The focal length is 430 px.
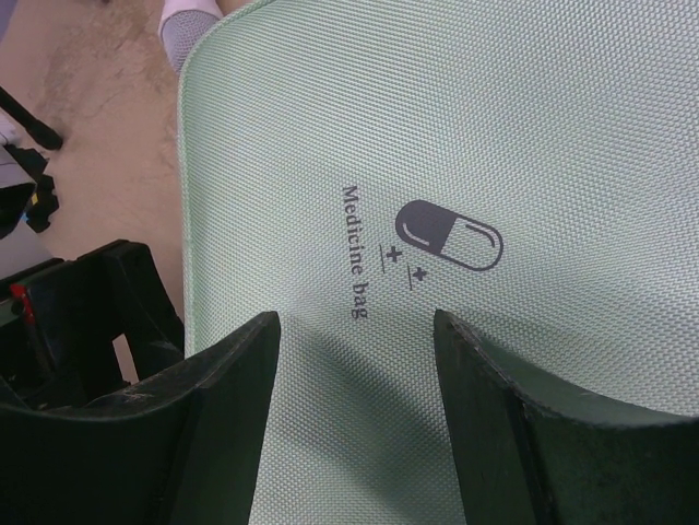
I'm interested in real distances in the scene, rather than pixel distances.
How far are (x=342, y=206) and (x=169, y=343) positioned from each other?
12.7 cm

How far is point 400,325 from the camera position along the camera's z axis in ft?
0.502

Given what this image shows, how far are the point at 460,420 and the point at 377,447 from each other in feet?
0.168

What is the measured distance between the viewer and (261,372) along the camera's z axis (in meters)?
0.124

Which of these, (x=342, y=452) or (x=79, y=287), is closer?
(x=342, y=452)

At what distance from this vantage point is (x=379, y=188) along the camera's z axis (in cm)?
16.1

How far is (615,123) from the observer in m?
0.136

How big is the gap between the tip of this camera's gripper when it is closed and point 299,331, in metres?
0.028

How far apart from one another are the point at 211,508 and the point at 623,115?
15.7cm

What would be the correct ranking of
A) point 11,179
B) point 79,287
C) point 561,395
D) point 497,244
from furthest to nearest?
point 79,287, point 11,179, point 497,244, point 561,395

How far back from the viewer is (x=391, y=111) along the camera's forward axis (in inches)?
6.48

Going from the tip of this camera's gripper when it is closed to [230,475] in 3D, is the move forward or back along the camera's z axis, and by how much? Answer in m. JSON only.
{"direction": "back", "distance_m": 0.054}

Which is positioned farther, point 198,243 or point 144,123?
point 144,123

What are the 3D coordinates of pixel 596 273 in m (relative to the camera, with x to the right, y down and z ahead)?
(0.074, 0.001, 0.132)

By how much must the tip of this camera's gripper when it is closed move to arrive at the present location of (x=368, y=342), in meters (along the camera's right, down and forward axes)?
(0.005, 0.009, 0.007)

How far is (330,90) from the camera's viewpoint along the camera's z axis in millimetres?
175

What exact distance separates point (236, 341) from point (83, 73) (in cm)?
41.5

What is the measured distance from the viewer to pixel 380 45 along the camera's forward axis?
170 millimetres

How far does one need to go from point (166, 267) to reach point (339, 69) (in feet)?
0.710

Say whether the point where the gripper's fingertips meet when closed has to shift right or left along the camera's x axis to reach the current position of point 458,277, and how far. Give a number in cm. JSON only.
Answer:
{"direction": "right", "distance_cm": 3.6}

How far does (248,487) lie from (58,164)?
409 mm

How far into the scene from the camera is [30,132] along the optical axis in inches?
14.83

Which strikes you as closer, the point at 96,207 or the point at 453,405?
the point at 453,405

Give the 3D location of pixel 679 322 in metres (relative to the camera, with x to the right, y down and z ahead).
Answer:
(0.093, 0.015, 0.123)

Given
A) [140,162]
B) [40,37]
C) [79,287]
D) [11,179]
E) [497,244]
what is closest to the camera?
[497,244]

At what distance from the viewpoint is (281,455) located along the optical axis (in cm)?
16.2

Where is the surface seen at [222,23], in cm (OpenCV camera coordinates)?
(-6.4, -11.6, 20.1)
